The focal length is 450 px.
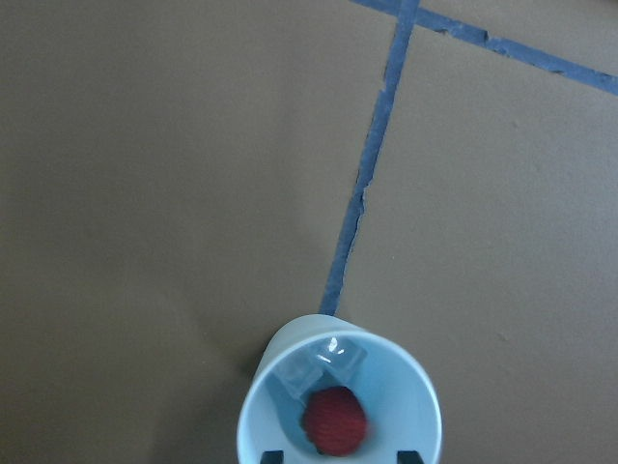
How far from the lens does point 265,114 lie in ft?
0.790

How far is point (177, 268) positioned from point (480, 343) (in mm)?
178

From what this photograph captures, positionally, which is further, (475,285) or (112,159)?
(475,285)

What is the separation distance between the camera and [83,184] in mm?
229

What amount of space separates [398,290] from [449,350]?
47 mm

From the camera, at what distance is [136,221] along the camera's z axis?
0.766 ft

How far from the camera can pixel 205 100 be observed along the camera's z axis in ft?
0.775

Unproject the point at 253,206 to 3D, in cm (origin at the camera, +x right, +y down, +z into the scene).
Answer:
(-3.0, -1.5, 24.2)

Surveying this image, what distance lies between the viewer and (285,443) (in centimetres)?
21.9

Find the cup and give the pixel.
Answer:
[406,386]

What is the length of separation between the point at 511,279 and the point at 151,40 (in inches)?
9.44

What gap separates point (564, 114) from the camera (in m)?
0.266

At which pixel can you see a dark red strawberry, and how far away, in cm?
(334, 422), 22.5 cm

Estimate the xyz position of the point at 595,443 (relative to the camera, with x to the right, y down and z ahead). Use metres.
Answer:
(0.177, 0.129, 0.276)

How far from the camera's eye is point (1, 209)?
0.224 metres

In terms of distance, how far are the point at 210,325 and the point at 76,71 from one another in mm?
147

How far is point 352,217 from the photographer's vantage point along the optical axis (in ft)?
0.820

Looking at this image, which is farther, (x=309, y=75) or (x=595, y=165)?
(x=595, y=165)

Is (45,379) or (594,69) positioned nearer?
(45,379)
